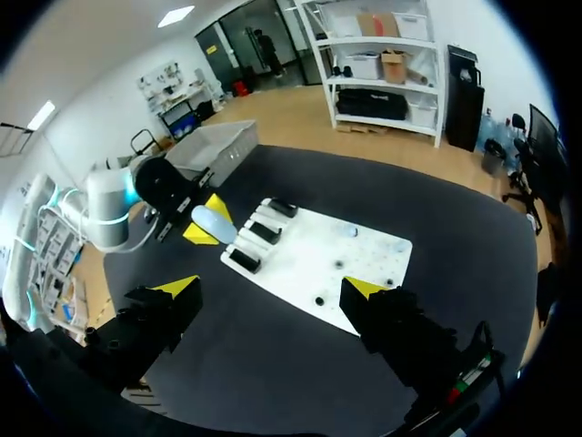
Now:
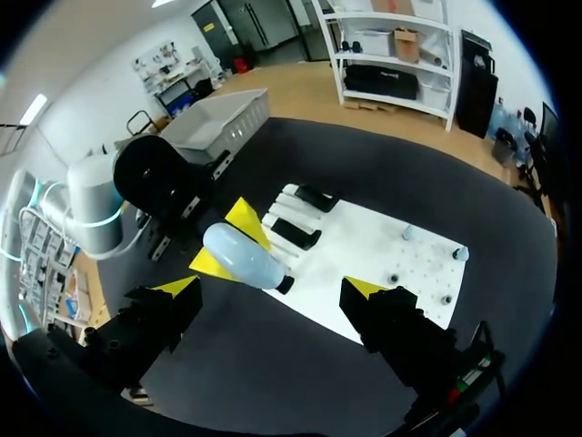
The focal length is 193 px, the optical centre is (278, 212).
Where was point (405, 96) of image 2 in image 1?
[394, 117]
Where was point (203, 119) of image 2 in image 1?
[203, 144]
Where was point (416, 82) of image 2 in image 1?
[405, 102]
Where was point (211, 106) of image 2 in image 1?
[210, 133]
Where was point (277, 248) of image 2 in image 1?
[253, 243]
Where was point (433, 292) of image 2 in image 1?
[376, 277]
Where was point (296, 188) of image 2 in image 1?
[269, 200]
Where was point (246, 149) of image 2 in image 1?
[237, 171]
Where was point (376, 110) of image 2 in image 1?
[366, 132]
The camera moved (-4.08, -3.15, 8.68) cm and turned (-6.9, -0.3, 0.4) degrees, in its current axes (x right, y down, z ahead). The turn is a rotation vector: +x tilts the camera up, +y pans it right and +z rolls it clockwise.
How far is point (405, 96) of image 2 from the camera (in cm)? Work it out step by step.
Match in image 1: (394, 117)
Lens distortion: too large to triangulate
Estimated depth ≈ 122.7 cm
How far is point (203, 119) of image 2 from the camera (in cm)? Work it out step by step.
Match in image 1: (203, 144)
Lens distortion: too large to triangulate
Estimated depth ≈ 59.6 cm
